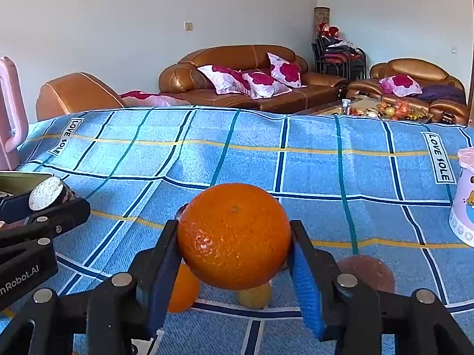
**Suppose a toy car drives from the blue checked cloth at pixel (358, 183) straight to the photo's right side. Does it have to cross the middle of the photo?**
No

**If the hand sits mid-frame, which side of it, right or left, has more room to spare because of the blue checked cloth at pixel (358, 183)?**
Left

